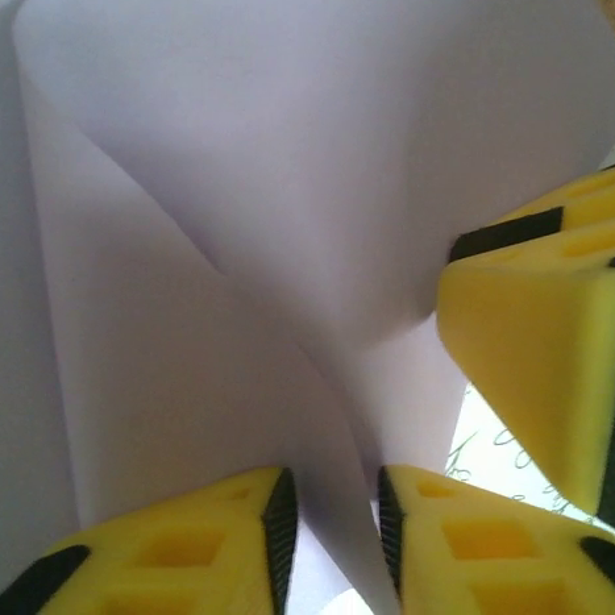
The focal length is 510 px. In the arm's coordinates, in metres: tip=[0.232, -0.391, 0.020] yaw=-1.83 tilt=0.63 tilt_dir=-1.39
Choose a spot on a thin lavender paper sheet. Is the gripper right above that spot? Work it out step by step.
Thin lavender paper sheet: at (294, 181)
Where the gripper would land: (321, 477)
Gap right in the picture: about -0.004 m
Gap up in the picture: about 0.055 m
Picture right, in the arm's axes = (cos(yaw), sin(yaw)) = (cos(-1.83), sin(-1.83)) = (-0.256, -0.967)
Picture up, in the arm's axes = (-sin(yaw), cos(yaw)) = (0.967, -0.256)
Move = gap right * picture right + gap up * picture up = -0.004 * (-0.256, -0.967) + 0.055 * (0.967, -0.256) = (0.054, -0.010) m
Target = tip + move = (0.232, -0.391) + (0.054, -0.010) = (0.286, -0.401) m
Length of the move = sqrt(0.054^2 + (-0.010)^2) = 0.055 m
Lined up (within 0.02 m)? 0.055 >= 0.02, so no
